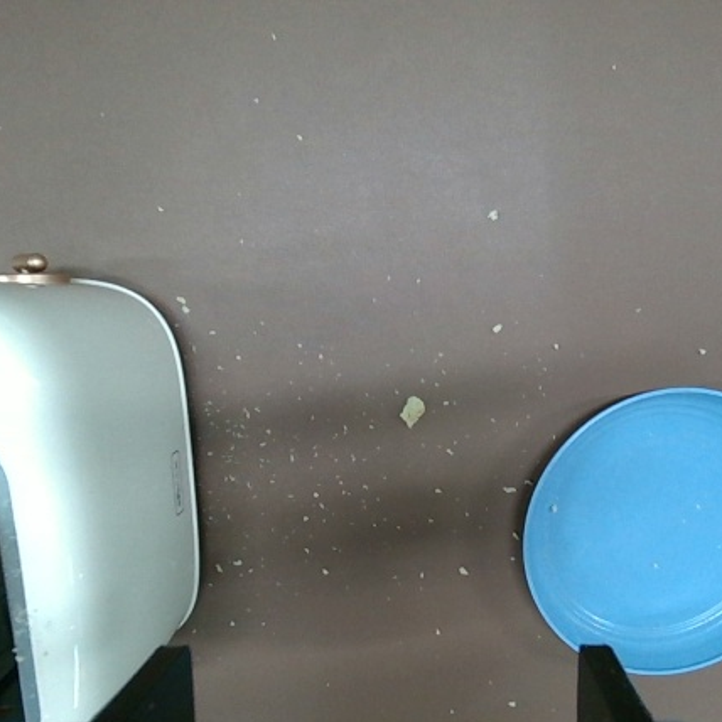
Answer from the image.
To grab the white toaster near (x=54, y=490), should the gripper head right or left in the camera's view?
left
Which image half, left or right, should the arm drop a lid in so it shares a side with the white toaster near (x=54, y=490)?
left
